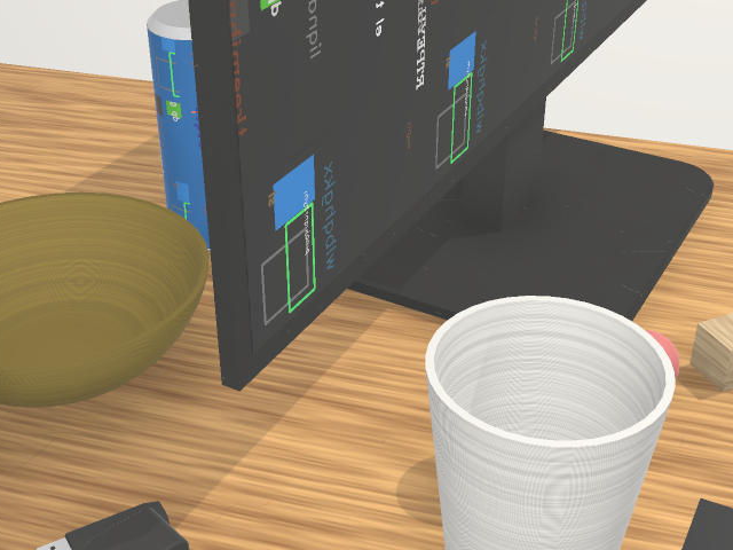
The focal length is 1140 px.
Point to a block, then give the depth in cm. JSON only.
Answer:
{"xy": [731, 351], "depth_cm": 53.3}

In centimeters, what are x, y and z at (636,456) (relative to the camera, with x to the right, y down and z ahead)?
(8.6, 5.8, 36.7)

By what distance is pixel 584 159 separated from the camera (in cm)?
72.7

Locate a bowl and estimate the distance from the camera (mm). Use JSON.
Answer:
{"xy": [49, 296], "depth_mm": 600}

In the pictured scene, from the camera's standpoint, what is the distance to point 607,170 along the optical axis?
0.715m

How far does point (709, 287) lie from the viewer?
623 mm

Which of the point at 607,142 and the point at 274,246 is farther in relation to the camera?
the point at 607,142

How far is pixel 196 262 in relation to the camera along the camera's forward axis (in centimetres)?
56.4

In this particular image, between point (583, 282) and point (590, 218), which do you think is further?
point (590, 218)

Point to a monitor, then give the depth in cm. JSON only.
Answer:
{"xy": [389, 140], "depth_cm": 46.7}

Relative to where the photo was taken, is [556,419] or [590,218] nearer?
[556,419]

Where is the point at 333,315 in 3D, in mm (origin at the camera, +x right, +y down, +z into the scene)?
(-17, 21, 600)

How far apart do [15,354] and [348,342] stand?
166 mm

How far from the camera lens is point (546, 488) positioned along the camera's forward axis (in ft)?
1.193

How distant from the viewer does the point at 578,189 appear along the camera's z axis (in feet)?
2.278

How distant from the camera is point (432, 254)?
632mm

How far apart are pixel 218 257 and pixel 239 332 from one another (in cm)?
3.2

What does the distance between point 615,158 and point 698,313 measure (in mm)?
158

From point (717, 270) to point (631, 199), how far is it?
2.88 inches

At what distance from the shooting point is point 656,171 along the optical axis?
0.714 meters
